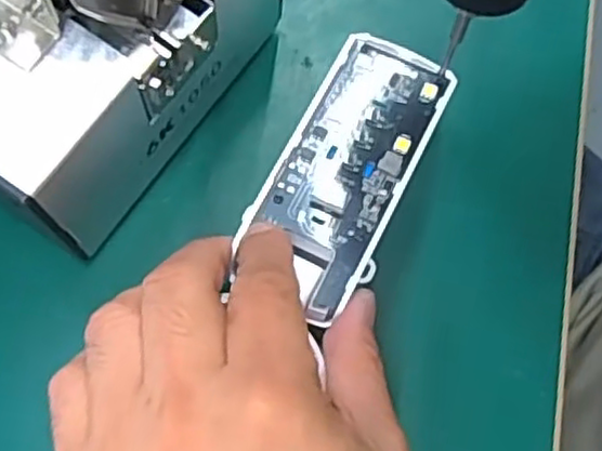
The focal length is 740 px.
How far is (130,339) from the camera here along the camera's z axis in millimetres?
209

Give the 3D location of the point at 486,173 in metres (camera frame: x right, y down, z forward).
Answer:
(0.081, -0.022, 0.320)

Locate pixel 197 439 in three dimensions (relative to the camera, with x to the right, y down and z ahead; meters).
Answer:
(-0.025, 0.052, 0.180)

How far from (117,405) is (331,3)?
19.6cm

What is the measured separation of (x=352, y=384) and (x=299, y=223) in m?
0.06

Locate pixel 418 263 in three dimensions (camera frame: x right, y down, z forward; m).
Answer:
(0.051, 0.016, 0.317)

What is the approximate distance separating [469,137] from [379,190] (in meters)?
0.08

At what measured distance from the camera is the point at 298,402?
18.4 centimetres

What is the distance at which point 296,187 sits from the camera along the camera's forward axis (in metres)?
0.26

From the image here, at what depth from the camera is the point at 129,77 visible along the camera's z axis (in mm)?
218

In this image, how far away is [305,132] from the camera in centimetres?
27.1

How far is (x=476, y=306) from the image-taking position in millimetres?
311

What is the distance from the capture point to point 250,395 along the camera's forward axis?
17.9 cm

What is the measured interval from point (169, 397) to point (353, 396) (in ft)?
0.20

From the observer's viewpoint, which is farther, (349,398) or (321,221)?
(321,221)

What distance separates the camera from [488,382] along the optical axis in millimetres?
299

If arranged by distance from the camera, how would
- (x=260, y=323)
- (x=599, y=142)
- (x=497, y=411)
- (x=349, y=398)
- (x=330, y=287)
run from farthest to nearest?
(x=599, y=142) → (x=497, y=411) → (x=330, y=287) → (x=349, y=398) → (x=260, y=323)

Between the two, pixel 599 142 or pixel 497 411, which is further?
pixel 599 142

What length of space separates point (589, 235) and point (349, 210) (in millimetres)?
265

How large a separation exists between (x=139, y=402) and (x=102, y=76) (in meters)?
0.09

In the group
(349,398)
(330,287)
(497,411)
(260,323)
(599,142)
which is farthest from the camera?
(599,142)

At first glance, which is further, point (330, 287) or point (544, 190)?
point (544, 190)

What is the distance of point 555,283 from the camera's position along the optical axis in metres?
0.31
